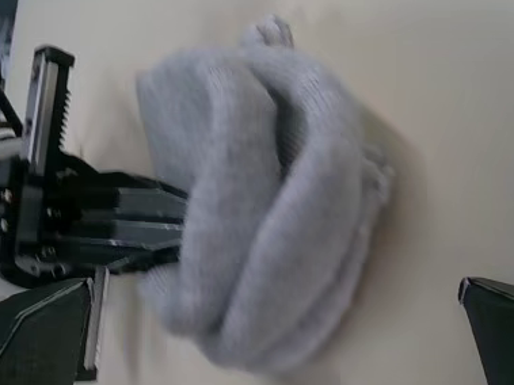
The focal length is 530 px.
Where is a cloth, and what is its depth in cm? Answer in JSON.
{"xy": [255, 129], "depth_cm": 11.3}
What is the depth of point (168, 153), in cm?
16.2
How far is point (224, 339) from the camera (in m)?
0.128
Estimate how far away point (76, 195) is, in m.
0.194
